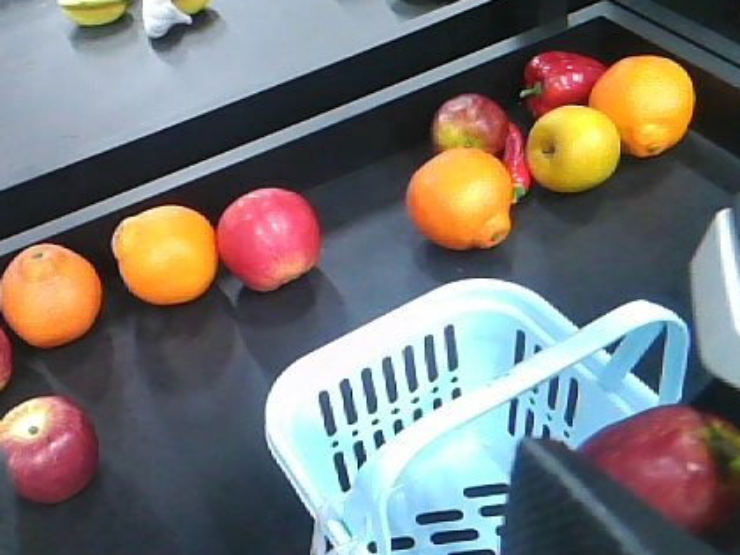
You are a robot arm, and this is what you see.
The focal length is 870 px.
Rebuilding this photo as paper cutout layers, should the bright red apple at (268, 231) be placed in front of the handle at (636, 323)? no
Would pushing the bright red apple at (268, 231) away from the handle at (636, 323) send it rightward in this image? no
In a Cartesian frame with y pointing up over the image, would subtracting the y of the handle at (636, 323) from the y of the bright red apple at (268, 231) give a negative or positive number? positive
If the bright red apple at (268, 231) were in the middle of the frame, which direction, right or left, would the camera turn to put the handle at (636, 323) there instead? right
